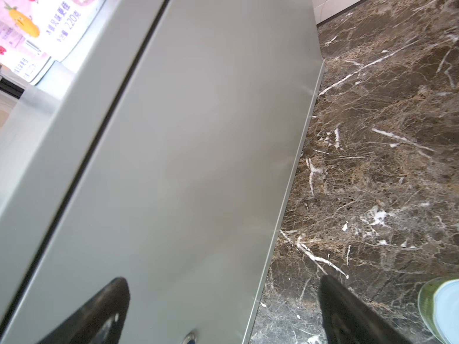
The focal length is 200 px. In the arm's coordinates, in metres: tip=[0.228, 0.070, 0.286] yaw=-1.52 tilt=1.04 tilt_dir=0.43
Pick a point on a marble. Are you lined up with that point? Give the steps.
Marble: pixel (394, 217)
Where the gripper would land if it went straight down: (318, 281)
Offset right in the image ≈ 0.120 m
Offset up in the image ≈ 0.077 m
Image right, in the arm's axes = (cos(yaw), sin(yaw)) = (cos(-1.52), sin(-1.52)) = (0.051, -0.999)
Image up, in the arm's axes = (-sin(yaw), cos(yaw)) = (0.999, 0.051)
Move = offset right · image right + offset up · image up = 0.120 · (0.051, -0.999) + 0.077 · (0.999, 0.051) = (0.083, -0.116) m
Target = tip + move = (0.228, 0.070) + (0.083, -0.116) = (0.311, -0.046) m
Length of the move = √(0.083² + (-0.116)²) = 0.143 m
Lined up (within 0.02 m)? 0.143 ≥ 0.02, so no
